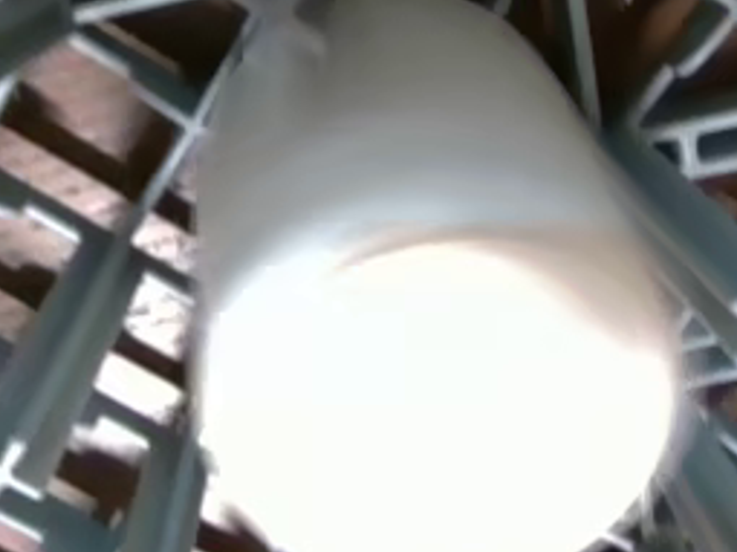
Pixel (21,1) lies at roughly 16.0 centimetres from the camera.
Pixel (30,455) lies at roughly 14.0 centimetres from the camera.
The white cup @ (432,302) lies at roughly 11.4 centimetres from the camera.
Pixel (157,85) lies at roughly 18.6 centimetres from the camera.
